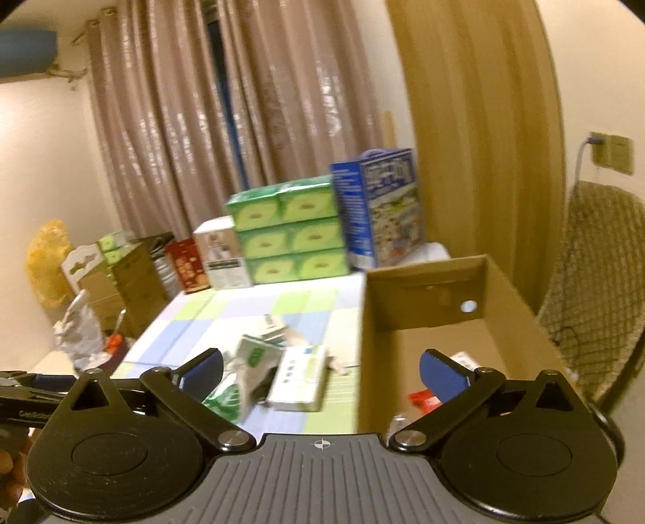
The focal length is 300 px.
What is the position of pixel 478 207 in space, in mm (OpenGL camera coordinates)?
(457, 208, -779)

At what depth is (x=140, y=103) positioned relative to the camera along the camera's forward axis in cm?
141.6

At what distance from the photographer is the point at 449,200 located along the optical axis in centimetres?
78.0

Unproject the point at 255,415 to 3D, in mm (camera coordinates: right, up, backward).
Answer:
(-102, -212, -428)

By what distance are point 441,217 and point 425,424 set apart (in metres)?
0.835

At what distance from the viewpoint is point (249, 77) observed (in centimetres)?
134.8

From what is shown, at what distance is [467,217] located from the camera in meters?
0.795

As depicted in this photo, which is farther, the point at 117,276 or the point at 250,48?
the point at 250,48

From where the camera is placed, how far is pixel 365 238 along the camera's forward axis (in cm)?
70.9

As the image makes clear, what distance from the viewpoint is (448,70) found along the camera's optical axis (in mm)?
610

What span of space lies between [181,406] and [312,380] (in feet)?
1.297

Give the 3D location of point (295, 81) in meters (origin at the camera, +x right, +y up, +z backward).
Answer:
(-0.141, 1.071, -1.379)

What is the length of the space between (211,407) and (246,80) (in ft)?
5.252

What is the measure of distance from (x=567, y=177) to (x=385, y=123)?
72.0cm

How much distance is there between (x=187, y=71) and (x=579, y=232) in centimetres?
200.3

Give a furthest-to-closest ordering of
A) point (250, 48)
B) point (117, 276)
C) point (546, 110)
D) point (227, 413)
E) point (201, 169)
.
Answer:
1. point (201, 169)
2. point (250, 48)
3. point (117, 276)
4. point (546, 110)
5. point (227, 413)

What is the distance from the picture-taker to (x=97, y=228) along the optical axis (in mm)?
1745

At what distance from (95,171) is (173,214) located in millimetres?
868

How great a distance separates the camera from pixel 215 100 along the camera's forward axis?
1395 mm

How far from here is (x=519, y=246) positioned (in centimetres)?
82.0

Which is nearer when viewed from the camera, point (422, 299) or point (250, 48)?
point (422, 299)

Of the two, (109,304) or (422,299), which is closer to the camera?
(422,299)

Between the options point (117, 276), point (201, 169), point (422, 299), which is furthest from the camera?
point (201, 169)
